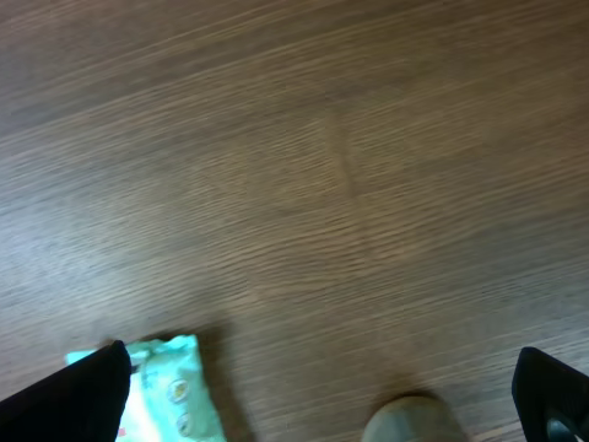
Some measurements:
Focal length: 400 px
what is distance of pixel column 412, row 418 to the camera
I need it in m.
Roughly 0.228m from the viewpoint.
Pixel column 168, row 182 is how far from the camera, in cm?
The depth is 25.1cm.
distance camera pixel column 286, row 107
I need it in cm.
I'd say 24.4cm.
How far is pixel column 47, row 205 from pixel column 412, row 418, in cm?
Around 25.7cm, point to point.
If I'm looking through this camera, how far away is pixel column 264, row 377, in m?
Depth: 0.249m.
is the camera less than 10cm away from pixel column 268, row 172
No
